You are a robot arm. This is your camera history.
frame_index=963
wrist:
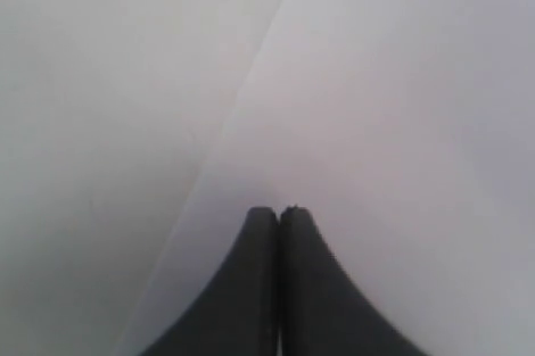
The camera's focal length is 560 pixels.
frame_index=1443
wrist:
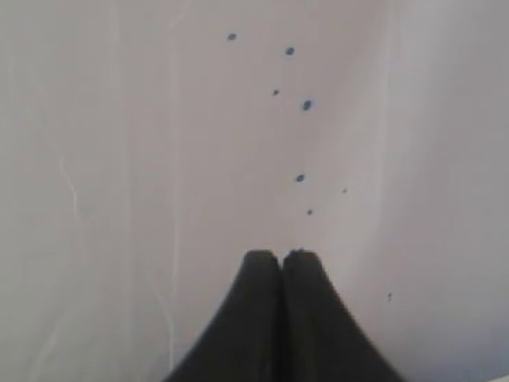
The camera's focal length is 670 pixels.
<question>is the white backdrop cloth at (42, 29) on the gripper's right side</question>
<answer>nope</answer>
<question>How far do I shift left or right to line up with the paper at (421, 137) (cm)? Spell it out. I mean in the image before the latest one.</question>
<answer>right: four centimetres</answer>
